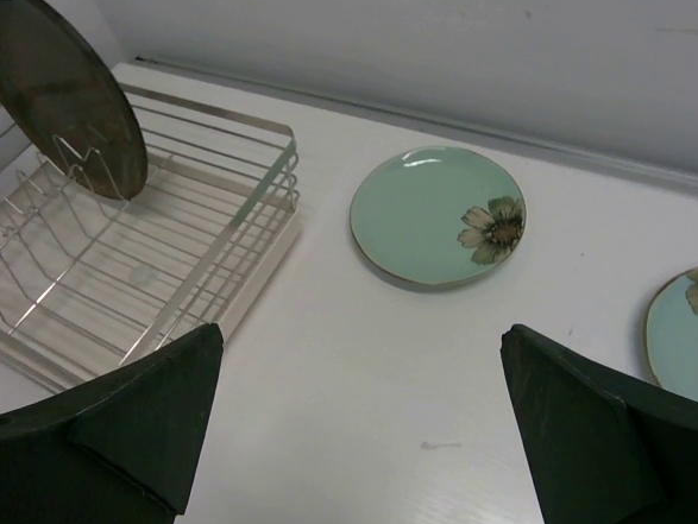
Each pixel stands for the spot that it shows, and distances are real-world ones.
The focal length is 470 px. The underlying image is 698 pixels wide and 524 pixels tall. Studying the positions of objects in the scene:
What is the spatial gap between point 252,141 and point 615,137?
48.1 cm

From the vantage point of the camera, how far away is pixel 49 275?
22.36 inches

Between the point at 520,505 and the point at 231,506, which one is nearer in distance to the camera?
the point at 520,505

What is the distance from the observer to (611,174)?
553mm

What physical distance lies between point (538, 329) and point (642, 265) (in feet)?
0.453

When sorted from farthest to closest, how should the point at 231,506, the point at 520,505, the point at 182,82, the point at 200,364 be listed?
the point at 182,82, the point at 231,506, the point at 520,505, the point at 200,364

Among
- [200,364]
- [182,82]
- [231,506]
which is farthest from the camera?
[182,82]

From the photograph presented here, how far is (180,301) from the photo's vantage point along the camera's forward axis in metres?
0.401

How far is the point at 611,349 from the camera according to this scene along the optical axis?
0.430 meters

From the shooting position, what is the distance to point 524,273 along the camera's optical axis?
1.604 feet

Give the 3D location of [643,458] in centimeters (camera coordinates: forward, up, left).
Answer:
(7.2, -3.1, -4.7)

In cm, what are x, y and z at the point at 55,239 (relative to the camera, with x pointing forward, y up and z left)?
(58.9, 2.8, 36.2)

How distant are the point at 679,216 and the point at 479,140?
10.03 inches

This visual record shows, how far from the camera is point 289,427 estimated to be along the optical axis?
0.438 metres

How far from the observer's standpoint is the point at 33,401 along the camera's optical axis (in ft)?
1.621

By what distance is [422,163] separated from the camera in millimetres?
587

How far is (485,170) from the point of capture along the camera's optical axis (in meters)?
0.559

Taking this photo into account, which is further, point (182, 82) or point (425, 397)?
point (182, 82)

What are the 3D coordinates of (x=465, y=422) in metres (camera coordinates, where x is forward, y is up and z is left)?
(0.416, -0.145, -0.105)

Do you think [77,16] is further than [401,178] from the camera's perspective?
Yes

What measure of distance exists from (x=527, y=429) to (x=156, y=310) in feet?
1.539

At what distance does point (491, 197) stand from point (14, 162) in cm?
67.0

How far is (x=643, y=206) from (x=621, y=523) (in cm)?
53.2
